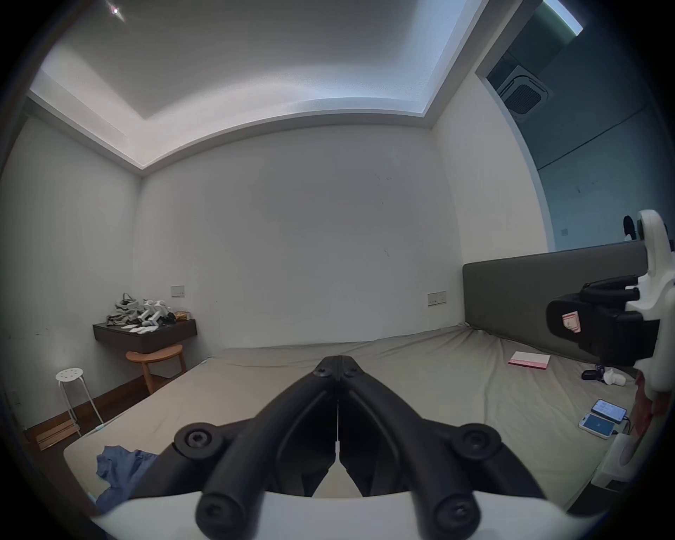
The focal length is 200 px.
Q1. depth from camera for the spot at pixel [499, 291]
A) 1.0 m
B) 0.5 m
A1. A) 1.0 m

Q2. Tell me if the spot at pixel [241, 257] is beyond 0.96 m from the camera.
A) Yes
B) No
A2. A) Yes

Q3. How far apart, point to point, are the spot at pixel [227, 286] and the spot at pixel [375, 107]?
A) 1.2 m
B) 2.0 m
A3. B) 2.0 m

